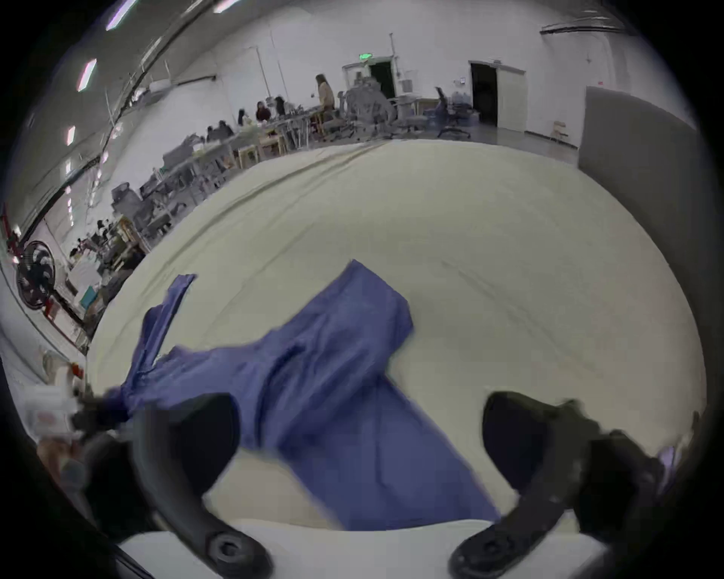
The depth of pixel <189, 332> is 28 centimeters.
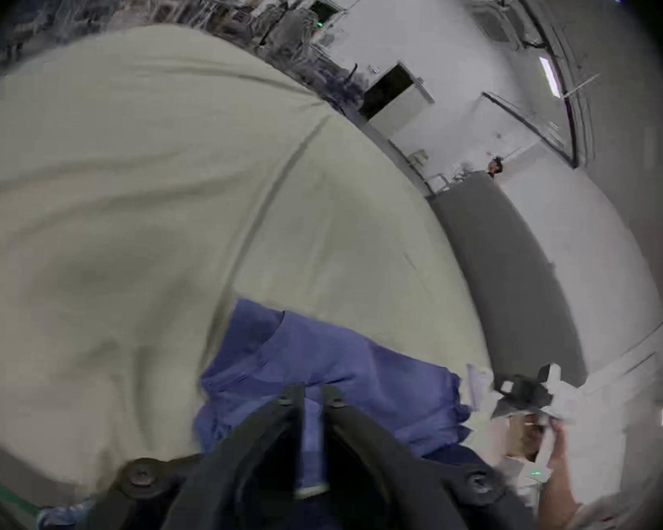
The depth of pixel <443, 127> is 603 centimeters.
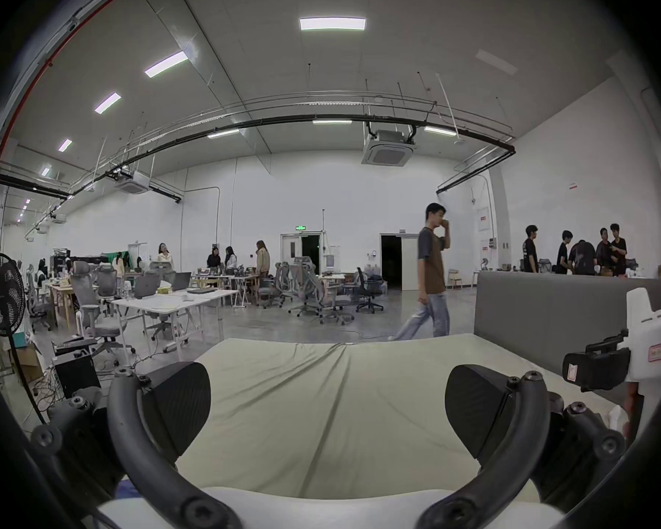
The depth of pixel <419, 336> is 280 centimeters.
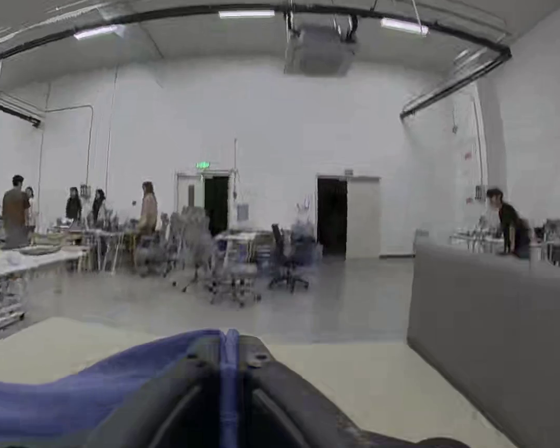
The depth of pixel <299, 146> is 705 centimeters.
